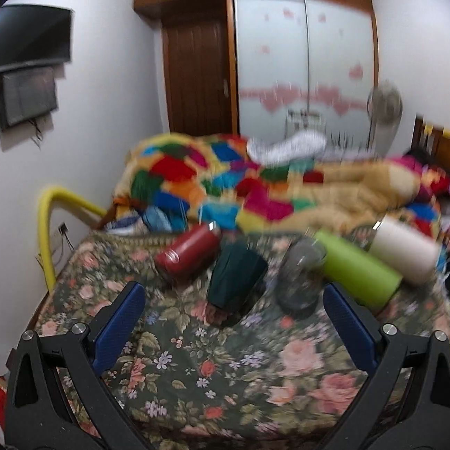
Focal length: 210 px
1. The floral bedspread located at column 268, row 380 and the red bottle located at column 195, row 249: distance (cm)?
22.4 cm
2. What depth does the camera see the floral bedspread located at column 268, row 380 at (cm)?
20.1 cm
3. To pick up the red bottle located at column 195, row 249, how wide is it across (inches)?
2.6 in
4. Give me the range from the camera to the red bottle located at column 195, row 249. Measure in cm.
33.5 cm
